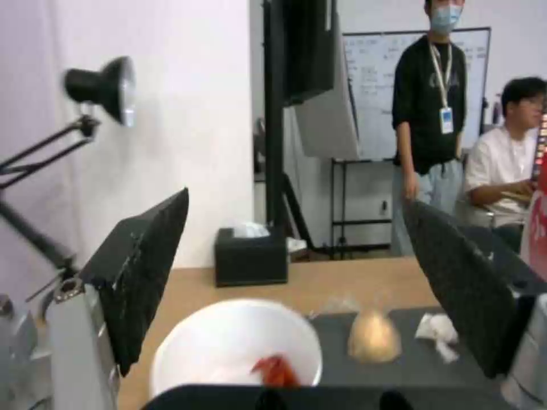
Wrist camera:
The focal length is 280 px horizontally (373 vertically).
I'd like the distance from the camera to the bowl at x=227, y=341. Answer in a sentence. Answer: Seen from the camera, the bowl at x=227, y=341 lies at a depth of 490 mm.
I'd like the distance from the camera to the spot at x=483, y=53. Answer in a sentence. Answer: Seen from the camera, the spot at x=483, y=53 lies at a depth of 2597 mm.
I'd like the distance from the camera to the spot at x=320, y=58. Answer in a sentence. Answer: Seen from the camera, the spot at x=320, y=58 lies at a depth of 776 mm.
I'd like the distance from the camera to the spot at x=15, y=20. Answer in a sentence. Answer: Seen from the camera, the spot at x=15, y=20 lies at a depth of 735 mm.
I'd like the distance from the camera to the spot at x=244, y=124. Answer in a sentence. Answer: Seen from the camera, the spot at x=244, y=124 lies at a depth of 822 mm.
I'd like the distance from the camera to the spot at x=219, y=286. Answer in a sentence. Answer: Seen from the camera, the spot at x=219, y=286 lies at a depth of 759 mm.
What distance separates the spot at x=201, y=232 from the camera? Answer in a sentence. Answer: The camera's distance to the spot at x=201, y=232 comes out to 861 mm.
